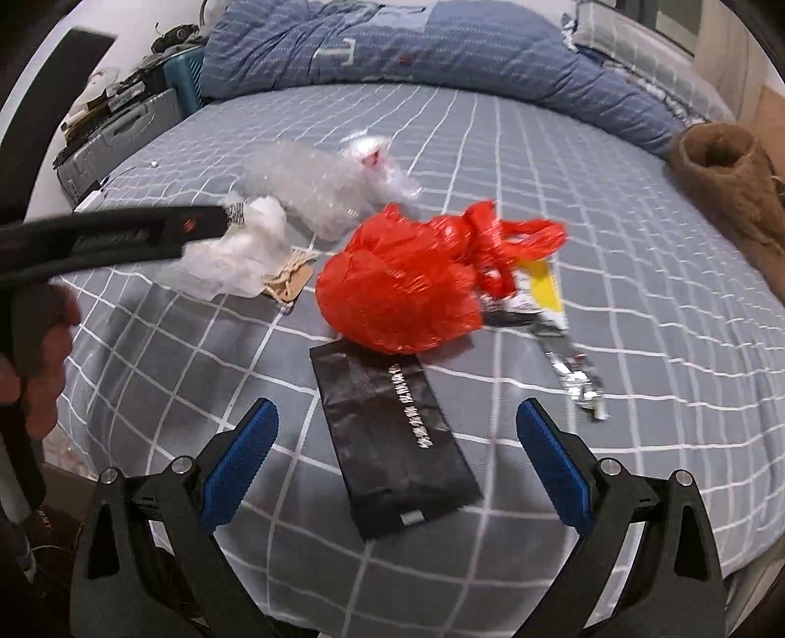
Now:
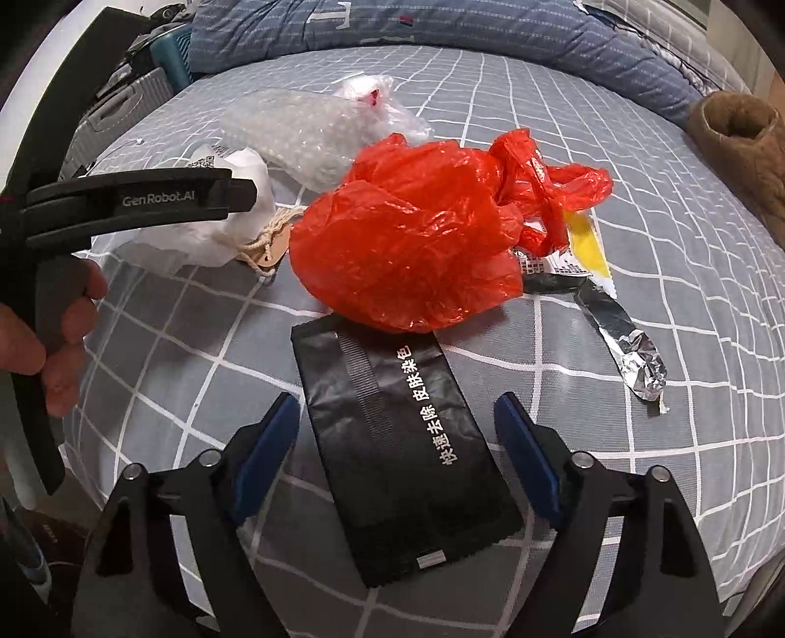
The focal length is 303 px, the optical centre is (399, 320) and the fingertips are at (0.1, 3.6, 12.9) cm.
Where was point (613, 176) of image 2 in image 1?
[578, 222]
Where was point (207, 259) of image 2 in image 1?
[239, 290]
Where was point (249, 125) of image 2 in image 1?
[270, 175]
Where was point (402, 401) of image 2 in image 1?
[392, 403]
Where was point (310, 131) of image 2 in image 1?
[323, 189]
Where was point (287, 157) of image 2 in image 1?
[304, 210]
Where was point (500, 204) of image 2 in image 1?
[466, 262]
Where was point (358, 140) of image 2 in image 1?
[361, 196]
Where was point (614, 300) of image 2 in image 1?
[562, 331]
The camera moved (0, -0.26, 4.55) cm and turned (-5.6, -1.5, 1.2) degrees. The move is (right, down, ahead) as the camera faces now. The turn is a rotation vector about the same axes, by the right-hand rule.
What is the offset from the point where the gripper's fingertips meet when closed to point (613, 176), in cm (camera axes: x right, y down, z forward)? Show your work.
Match in image 1: (578, 222)
Lens distortion: too large to triangulate
Estimated depth: about 19.6 cm
Right of the camera: about 18.9 cm
Down from the camera: about -12.7 cm
From the fingertips = (right, down, depth) - fingertips = (18.9, -12.7, 19.6) - (0.1, 3.6, 12.9) = (18.8, -16.3, 6.7) cm
Between the fingers? no
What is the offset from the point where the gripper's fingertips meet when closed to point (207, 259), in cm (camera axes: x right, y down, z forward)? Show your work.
Match in image 1: (239, 290)
Lens distortion: too large to triangulate
Estimated depth: about 13.3 cm
Right of the camera: about -10.0 cm
Down from the camera: about -3.2 cm
From the fingertips = (right, down, depth) - fingertips = (-10.0, -3.2, 13.3) - (0.1, 3.6, 12.9) = (-10.1, -6.8, 0.4) cm
Between the fingers? no
